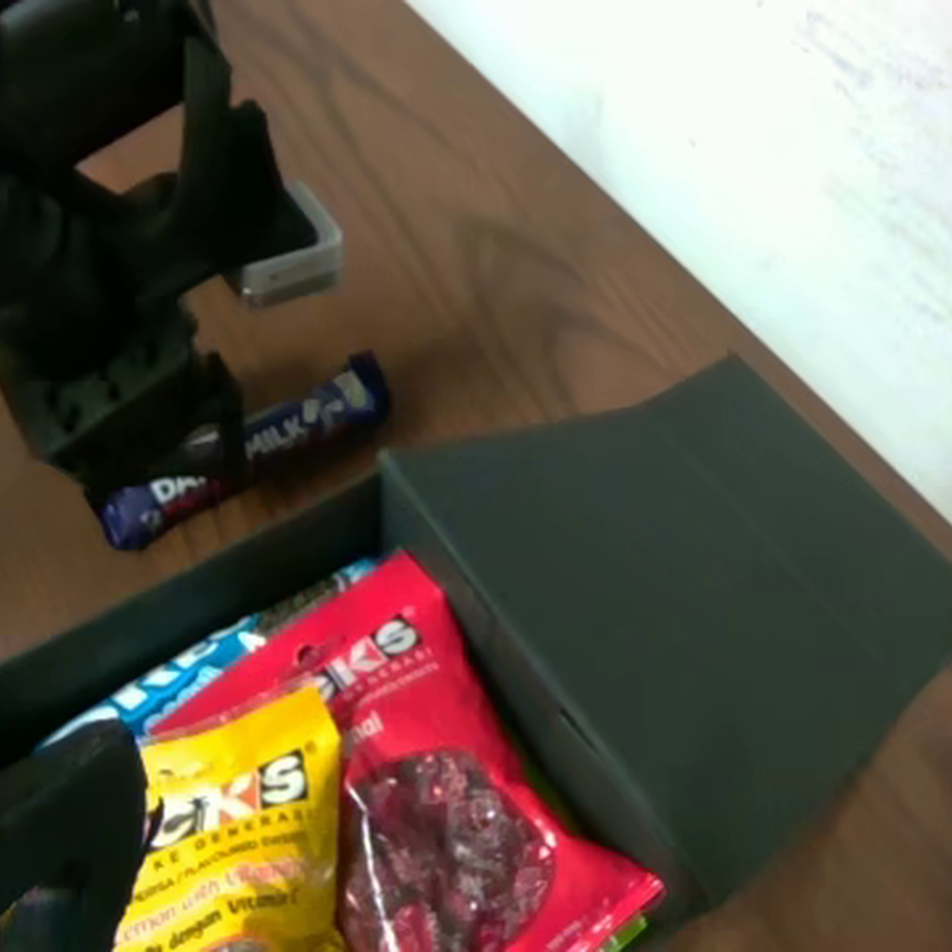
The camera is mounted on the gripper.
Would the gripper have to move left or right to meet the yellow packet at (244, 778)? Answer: Left
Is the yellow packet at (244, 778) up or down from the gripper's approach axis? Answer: Down
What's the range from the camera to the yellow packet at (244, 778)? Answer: About 0.273m
